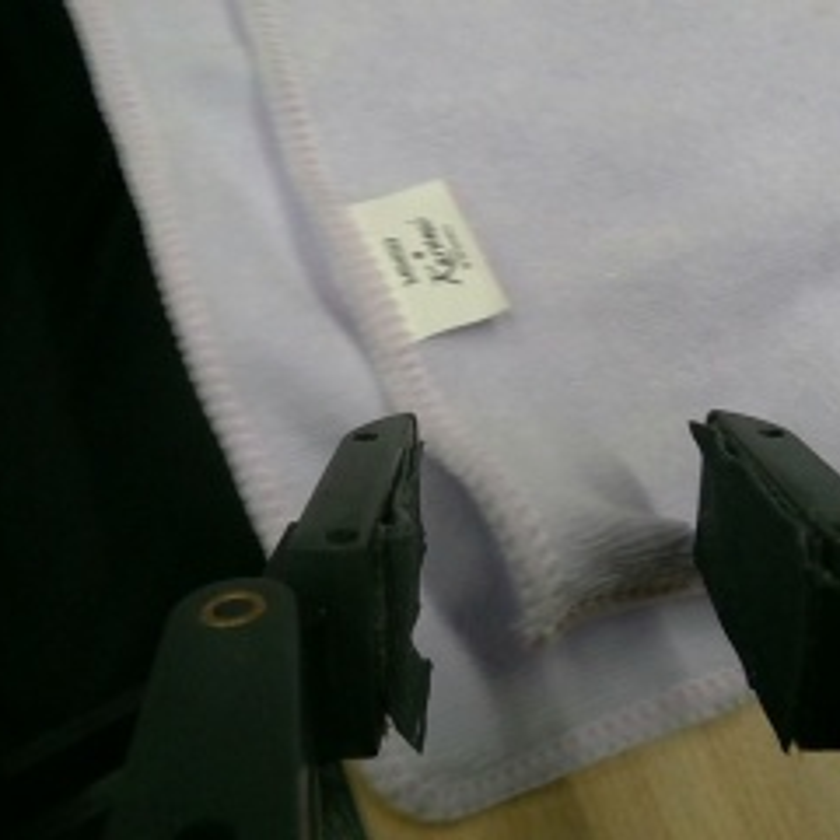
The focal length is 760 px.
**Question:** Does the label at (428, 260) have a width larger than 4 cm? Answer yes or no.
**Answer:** no

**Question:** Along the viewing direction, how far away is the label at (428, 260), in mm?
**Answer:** The depth is 163 mm.

